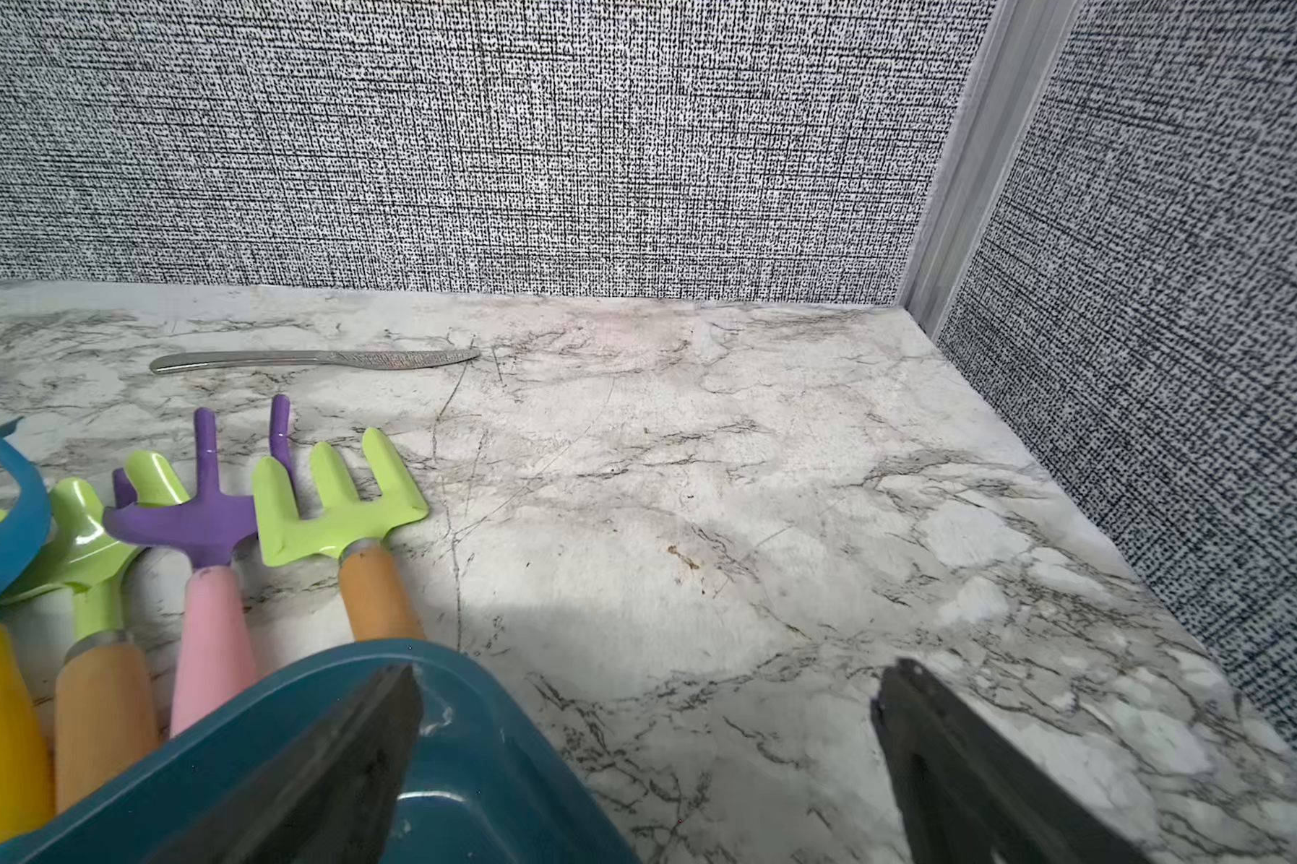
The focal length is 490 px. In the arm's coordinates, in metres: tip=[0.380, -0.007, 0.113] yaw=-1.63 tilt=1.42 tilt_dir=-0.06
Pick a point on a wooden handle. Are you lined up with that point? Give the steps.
Wooden handle: at (370, 579)
Spot straight below the gripper: below the image
Gap right in the image ≈ -0.118 m
Gap up in the image ≈ 0.081 m
Image right, in the arm's axes = (cos(yaw), sin(yaw)) = (cos(-1.63), sin(-1.63)) = (-0.059, -0.998)
Image up, in the arm's axes = (-sin(yaw), cos(yaw)) = (0.998, -0.059)
Move = gap right · image right + gap up · image up = -0.118 · (-0.059, -0.998) + 0.081 · (0.998, -0.059) = (0.088, 0.113) m
New position = tip + move = (0.380, -0.007) + (0.088, 0.113) = (0.468, 0.106) m
Distance to move = √(0.088² + 0.113²) = 0.143 m
Lined up (within 0.02 m)? 0.143 ≥ 0.02, so no
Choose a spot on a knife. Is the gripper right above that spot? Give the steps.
Knife: at (394, 360)
Spot straight below the gripper: below the image
Gap right in the image ≈ -0.195 m
Gap up in the image ≈ 0.276 m
Image right, in the arm's axes = (cos(yaw), sin(yaw)) = (cos(-1.63), sin(-1.63)) = (-0.059, -0.998)
Image up, in the arm's axes = (-sin(yaw), cos(yaw)) = (0.998, -0.059)
Move = gap right · image right + gap up · image up = -0.195 · (-0.059, -0.998) + 0.276 · (0.998, -0.059) = (0.287, 0.178) m
New position = tip + move = (0.380, -0.007) + (0.287, 0.178) = (0.667, 0.171) m
Distance to move = √(0.287² + 0.178²) = 0.338 m
Lined up (within 0.02 m)? 0.338 ≥ 0.02, so no
